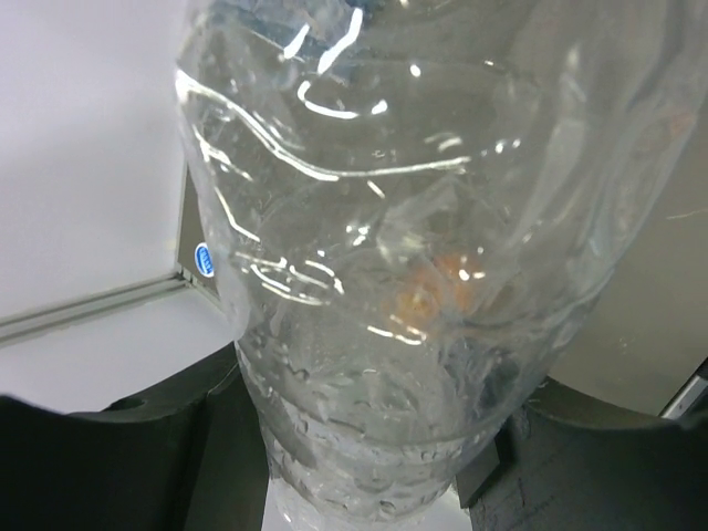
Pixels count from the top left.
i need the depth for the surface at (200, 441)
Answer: Approximately 72 millimeters.
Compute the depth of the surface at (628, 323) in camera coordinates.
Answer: Approximately 376 millimeters.
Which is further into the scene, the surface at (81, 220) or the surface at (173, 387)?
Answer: The surface at (81, 220).
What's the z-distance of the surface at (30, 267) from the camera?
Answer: Approximately 629 millimeters.
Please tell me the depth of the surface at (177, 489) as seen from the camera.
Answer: Approximately 67 millimeters.
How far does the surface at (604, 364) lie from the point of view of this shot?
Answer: Approximately 395 millimeters.
